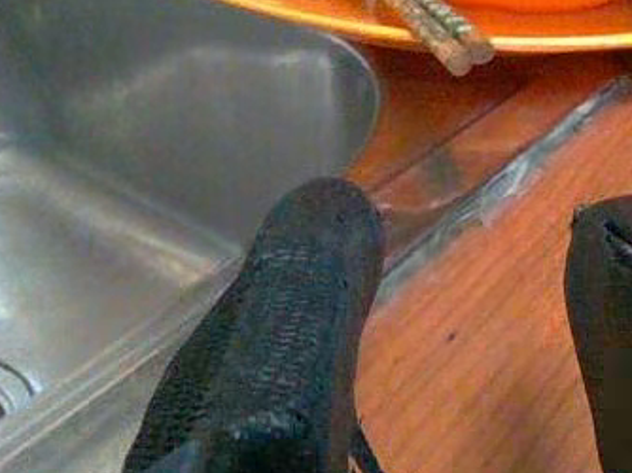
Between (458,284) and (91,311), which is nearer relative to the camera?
(458,284)

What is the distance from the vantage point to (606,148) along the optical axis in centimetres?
20.5

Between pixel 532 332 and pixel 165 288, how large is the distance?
0.284 meters

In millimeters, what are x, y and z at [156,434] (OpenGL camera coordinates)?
(-13, -16, -65)

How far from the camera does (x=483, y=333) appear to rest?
5.96 inches

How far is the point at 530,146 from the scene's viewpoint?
204 mm

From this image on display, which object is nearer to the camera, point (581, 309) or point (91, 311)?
point (581, 309)

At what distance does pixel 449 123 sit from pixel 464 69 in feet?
0.097

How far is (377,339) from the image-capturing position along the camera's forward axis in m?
0.152

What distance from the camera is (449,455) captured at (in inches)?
5.13

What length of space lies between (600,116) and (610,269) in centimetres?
15.2

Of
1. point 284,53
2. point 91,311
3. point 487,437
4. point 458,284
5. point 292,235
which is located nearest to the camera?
point 292,235

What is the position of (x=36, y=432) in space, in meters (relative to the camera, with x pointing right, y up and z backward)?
(-0.046, -0.032, -0.137)

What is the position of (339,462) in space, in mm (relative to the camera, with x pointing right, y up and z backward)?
(2, -20, -70)

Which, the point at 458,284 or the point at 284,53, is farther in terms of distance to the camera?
the point at 284,53

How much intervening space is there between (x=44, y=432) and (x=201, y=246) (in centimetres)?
27.1

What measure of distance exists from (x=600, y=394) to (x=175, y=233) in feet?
1.143

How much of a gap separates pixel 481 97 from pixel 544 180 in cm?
4.5

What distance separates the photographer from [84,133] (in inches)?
17.63

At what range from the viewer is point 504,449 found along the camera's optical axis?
130mm

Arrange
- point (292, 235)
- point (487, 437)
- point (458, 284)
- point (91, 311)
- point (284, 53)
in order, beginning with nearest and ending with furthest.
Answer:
point (292, 235), point (487, 437), point (458, 284), point (284, 53), point (91, 311)

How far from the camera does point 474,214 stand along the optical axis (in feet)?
0.598

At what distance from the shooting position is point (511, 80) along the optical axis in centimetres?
23.6
